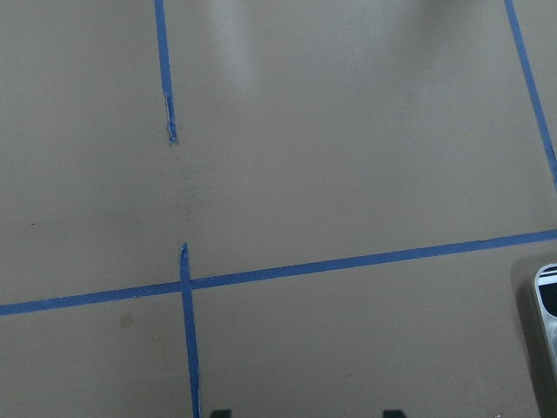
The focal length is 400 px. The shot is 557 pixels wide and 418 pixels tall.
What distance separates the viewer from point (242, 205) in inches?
16.37

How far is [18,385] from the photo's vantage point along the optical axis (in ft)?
1.241

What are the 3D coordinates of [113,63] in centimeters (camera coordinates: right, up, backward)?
(-17.9, 16.1, -43.8)

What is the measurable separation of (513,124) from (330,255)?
249 mm

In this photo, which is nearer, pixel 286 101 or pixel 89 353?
pixel 89 353

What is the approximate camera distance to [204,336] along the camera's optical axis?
1.286 feet

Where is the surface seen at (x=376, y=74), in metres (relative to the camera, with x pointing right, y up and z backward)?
(0.107, 0.151, -0.446)

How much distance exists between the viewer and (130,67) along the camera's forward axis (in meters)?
0.438

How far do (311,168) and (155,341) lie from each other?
232mm

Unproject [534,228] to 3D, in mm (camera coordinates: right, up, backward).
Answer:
(266, -18, -420)

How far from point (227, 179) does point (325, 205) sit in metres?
0.105

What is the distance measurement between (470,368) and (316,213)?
0.213 m

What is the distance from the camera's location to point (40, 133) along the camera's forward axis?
1.384ft

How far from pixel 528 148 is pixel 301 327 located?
31.0cm

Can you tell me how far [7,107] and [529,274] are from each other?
22.43 inches

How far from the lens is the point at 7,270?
1.301ft

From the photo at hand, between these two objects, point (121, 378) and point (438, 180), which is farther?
point (438, 180)

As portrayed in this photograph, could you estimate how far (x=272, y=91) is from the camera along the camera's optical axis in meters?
0.439

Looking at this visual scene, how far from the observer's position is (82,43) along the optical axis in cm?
44.1

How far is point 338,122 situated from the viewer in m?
0.435

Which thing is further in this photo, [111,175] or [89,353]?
[111,175]
